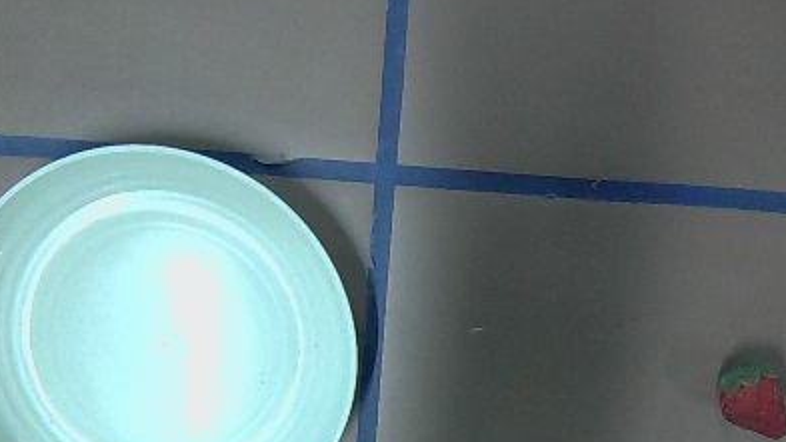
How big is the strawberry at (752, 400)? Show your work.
Actual span ~ 3.2 cm
Edges: (748, 365), (757, 432)
Span in the image = sqrt((757 - 748)**2 + (432 - 365)**2) = 68 px
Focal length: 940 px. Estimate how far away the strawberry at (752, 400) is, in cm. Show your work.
Depth = focal length * actual span / span in the image = 940 * 3.2 / 68 = 44.2 cm
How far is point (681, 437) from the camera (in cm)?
47.4
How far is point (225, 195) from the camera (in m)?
0.434
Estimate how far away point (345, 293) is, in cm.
43.6
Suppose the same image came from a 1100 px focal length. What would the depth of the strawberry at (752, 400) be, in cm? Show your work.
Depth = focal length * actual span / span in the image = 1100 * 3.2 / 68 = 51.8 cm
